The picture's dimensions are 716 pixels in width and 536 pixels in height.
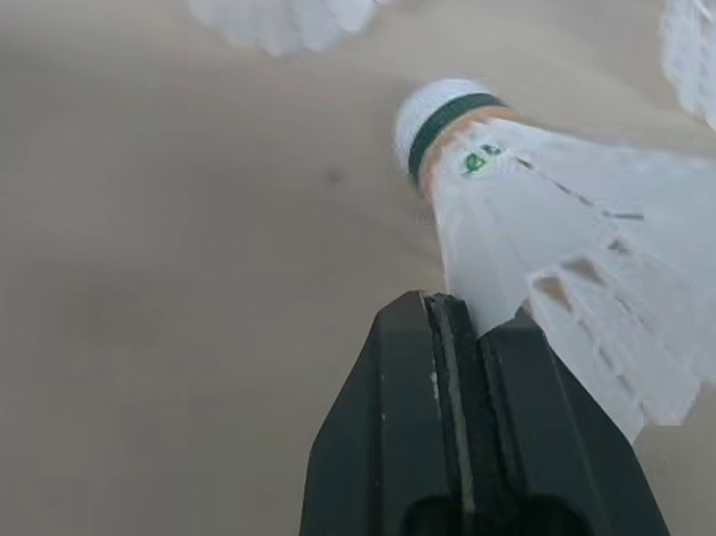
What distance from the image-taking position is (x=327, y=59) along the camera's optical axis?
18.1 centimetres

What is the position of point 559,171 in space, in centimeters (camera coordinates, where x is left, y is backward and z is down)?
(-3.8, -11.5, -1.9)

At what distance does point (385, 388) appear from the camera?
6.7cm

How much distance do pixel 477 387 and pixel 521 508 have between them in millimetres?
14

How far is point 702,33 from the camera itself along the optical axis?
0.18 m

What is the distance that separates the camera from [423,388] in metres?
0.07

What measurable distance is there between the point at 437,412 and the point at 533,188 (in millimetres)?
62

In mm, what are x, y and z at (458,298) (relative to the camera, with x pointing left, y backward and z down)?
(-15, -91, 5)

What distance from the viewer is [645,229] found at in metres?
0.11

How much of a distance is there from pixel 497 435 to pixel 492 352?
0.01 meters

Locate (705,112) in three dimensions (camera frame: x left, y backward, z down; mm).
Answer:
(-106, -179, -47)

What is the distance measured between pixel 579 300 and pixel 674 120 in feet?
0.36

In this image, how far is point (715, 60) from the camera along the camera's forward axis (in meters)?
0.18

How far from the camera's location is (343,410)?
0.07 metres

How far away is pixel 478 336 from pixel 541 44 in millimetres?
147

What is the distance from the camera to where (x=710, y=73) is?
17.7 centimetres

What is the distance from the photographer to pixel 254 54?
0.18 m

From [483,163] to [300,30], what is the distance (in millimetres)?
94
